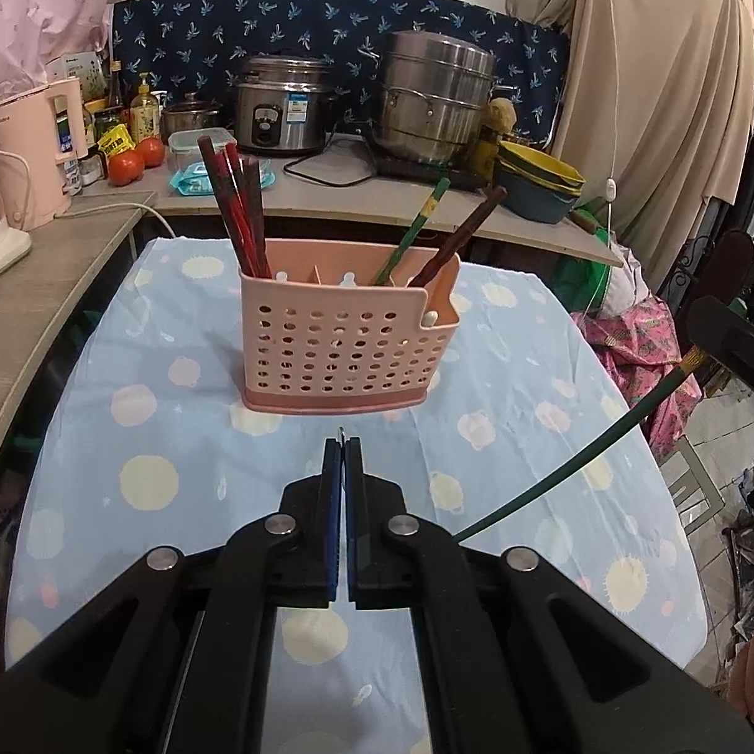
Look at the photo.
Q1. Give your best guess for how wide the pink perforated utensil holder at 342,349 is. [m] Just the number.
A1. 0.177

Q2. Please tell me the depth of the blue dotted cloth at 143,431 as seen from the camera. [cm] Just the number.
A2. 30.7

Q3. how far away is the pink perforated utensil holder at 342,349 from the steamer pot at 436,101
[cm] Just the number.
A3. 68.8

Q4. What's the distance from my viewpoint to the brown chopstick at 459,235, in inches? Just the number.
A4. 10.0

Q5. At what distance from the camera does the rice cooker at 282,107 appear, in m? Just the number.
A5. 0.748

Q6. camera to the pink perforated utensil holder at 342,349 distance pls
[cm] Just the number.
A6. 30.6

